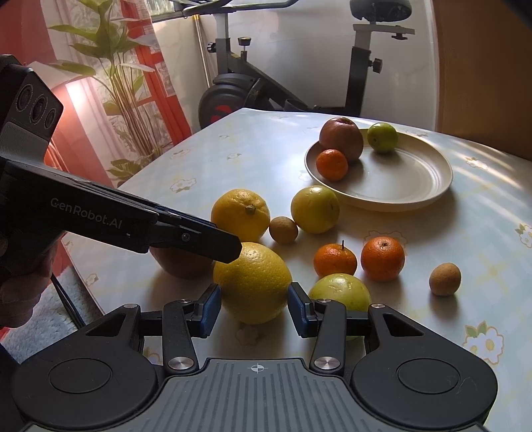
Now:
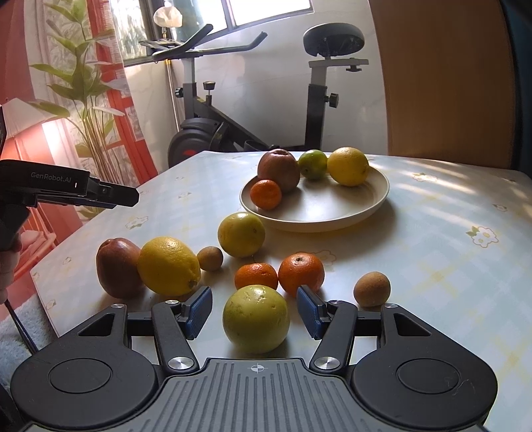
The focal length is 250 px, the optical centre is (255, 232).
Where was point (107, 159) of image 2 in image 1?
[137, 116]
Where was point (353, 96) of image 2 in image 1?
[395, 63]
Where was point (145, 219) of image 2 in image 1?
[192, 182]
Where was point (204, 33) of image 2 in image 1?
out of view
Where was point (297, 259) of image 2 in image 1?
[382, 244]
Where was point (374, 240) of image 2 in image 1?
[440, 225]
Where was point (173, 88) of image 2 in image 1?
[203, 42]
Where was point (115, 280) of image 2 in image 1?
[178, 258]
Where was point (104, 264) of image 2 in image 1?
hidden
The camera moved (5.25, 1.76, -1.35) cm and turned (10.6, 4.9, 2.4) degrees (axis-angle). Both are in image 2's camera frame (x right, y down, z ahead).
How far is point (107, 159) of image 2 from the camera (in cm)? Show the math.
Match in image 1: (137, 116)
Lens distortion: too large to triangulate
Depth by eye: about 75.8 cm
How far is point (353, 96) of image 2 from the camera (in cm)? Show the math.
Match in image 1: (395, 63)
Lens distortion: too large to triangulate
Depth by eye: about 90.3 cm
